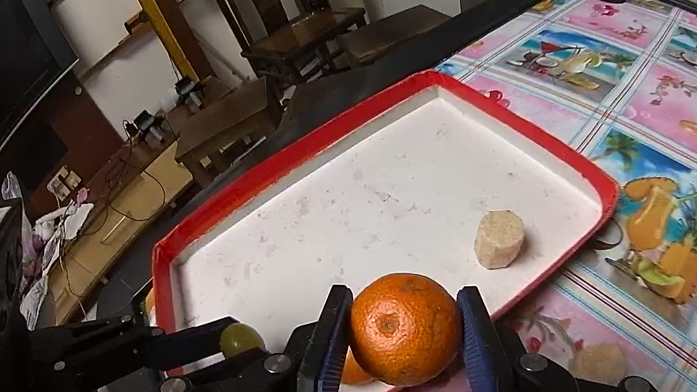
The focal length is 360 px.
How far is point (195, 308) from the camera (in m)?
0.236
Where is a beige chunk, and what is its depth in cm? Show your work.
Pixel: (500, 233)
Endpoints: (492, 268), (506, 210)
Apparent size = √((506 − 492)² + (268 − 210)²) = 60 px
Actual size ≈ 3.4 cm
Depth = focal length × actual size ÷ apparent size = 360 × 3.4 ÷ 60 = 20.4 cm
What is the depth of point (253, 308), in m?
0.225
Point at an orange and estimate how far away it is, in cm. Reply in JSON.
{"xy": [407, 330], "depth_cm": 9.8}
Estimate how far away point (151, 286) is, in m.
0.265
